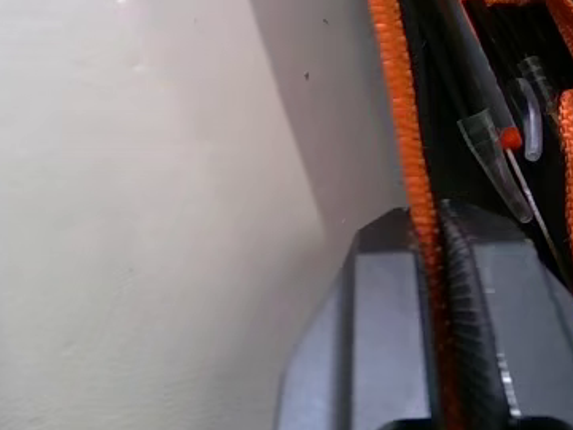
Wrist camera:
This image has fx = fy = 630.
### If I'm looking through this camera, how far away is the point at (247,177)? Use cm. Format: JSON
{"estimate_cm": 10.9}

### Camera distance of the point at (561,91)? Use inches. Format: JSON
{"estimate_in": 5.7}

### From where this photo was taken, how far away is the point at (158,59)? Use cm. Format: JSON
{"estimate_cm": 11.0}

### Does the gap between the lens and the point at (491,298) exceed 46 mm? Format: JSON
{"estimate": true}

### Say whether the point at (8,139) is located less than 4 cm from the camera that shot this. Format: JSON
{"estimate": false}

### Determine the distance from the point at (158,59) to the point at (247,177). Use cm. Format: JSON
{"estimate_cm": 2.6}

